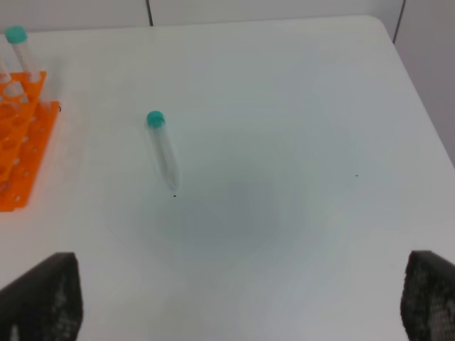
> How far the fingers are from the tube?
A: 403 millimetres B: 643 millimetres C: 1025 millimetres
A
